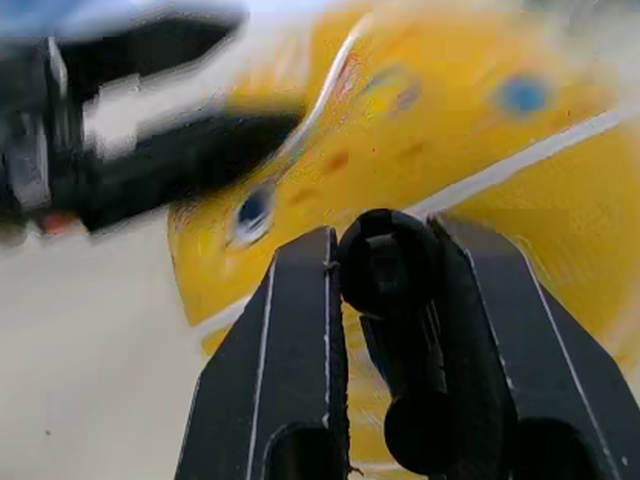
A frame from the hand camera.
Operator: Depth order question: does pixel (273, 295) come after pixel (413, 118) going away from the camera? Return a boolean.
Robot: false
Operator: Depth check: which is nearer the camera, pixel (402, 80) or the hose fitting at pixel (402, 318)?
Robot: the hose fitting at pixel (402, 318)
Operator: Which is nearer in depth, pixel (32, 164) or pixel (168, 45)?
Robot: pixel (32, 164)
Operator: What's the distance to pixel (577, 224) from the camera position? (in millimeters)
Robot: 130 mm
